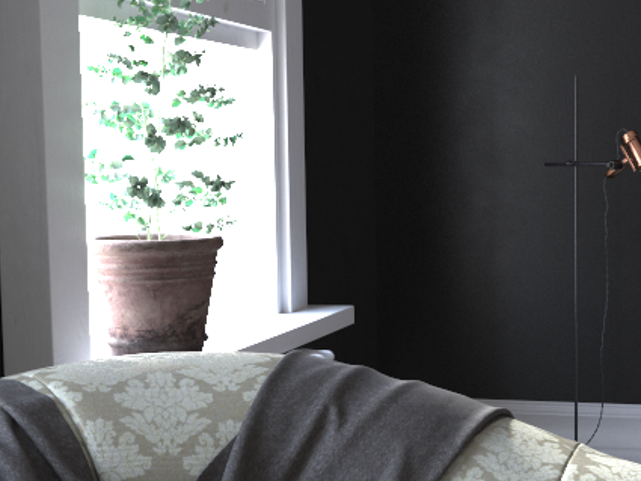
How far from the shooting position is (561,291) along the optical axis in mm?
6056

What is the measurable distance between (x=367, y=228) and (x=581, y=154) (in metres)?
1.04

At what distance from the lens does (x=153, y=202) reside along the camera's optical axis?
349 cm

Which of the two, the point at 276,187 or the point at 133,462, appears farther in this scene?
the point at 276,187

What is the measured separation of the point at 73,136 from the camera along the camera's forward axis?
10.9 ft

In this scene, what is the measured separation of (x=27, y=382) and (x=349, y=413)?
508 millimetres

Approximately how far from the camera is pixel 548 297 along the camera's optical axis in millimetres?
6077

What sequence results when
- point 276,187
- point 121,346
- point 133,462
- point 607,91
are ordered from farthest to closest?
point 607,91
point 276,187
point 121,346
point 133,462

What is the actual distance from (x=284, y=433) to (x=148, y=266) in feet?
4.81

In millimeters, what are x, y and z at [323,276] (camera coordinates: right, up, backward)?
(15, -152, -5588)

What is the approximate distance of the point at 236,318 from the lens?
4.65m

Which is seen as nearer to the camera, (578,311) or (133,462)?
(133,462)

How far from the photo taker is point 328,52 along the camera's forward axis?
5.63m

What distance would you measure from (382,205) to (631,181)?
1167mm

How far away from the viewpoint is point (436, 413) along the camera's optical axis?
7.17 ft

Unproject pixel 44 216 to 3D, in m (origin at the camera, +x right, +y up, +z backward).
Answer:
(-0.65, 0.06, -3.21)

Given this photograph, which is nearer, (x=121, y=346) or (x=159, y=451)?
(x=159, y=451)

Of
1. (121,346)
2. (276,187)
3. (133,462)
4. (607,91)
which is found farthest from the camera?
(607,91)

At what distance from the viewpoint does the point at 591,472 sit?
83.1 inches

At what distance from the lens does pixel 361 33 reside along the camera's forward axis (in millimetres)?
6090

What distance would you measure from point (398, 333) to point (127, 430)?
4.30 metres

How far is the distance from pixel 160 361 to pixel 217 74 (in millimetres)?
2742

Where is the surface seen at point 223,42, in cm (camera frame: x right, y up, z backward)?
(-31, 64, -442)
